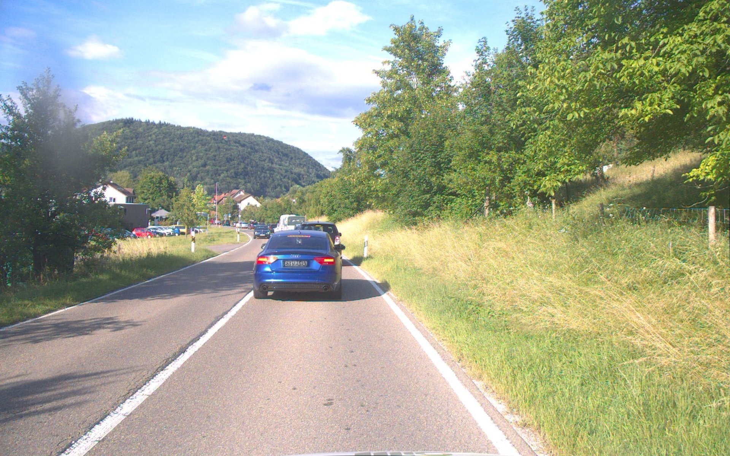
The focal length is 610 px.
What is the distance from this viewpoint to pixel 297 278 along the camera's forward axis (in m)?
11.7

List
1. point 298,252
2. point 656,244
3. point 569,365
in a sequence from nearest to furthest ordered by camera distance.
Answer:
point 569,365, point 656,244, point 298,252

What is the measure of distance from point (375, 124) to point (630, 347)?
37.2 meters

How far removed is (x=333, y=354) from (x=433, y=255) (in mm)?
12580

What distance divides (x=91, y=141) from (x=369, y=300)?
8.96m

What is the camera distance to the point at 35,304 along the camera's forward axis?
1084 centimetres

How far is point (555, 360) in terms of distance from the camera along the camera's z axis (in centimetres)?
671

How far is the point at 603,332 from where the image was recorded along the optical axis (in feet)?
23.2

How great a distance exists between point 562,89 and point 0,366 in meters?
11.2

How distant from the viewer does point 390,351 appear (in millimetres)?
7557

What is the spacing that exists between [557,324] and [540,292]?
1.87 metres

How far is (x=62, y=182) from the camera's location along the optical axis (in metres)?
16.5

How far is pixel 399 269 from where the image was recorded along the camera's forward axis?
1819 centimetres

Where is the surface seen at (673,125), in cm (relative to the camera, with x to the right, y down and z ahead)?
(678, -211, 1376)

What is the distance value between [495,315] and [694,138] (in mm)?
6856

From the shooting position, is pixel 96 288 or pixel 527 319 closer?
pixel 527 319

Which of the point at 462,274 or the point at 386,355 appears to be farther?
the point at 462,274

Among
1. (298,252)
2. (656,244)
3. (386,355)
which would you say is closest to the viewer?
(386,355)

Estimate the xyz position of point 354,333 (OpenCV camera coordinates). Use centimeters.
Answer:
(-24, 149, 874)

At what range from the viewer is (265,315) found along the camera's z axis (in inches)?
412

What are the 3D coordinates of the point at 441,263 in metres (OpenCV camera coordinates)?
(1.97, 1.05, 17.27)

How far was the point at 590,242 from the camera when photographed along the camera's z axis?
13992 millimetres

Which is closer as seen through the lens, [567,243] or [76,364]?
[76,364]
